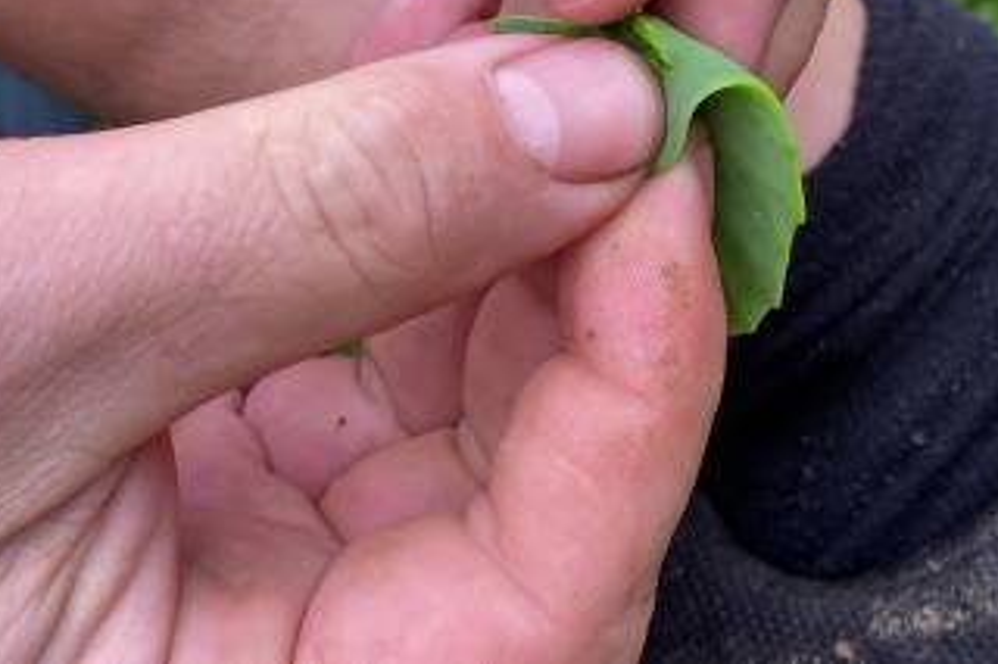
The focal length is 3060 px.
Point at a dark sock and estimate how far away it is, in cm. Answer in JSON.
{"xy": [934, 300], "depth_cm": 42.1}
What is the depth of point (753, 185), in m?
0.333
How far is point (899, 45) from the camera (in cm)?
43.8
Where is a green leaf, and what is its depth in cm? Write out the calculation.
Pixel: (734, 151)
Edges: (640, 17), (781, 303)
Apparent size = sqrt((781 - 640)^2 + (303 - 17)^2) = 319 px
True size: about 3.4 cm
Depth = focal length * true size / apparent size = 3060 * 3.4 / 319 = 32.6 cm
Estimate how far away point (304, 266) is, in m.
0.301
